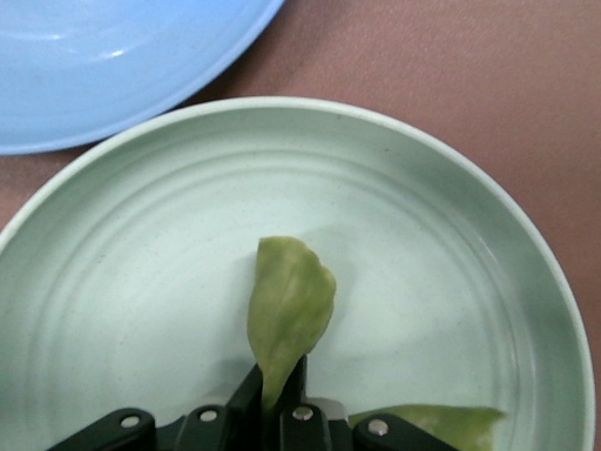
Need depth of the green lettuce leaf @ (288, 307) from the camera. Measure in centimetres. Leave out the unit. 13.7
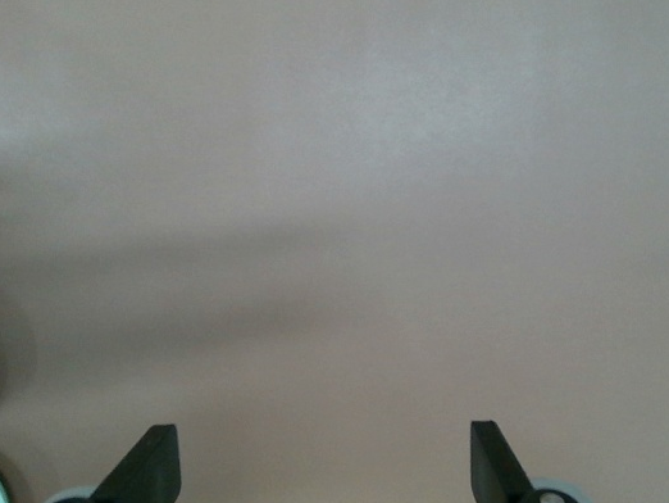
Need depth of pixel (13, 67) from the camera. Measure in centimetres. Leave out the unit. 57.0
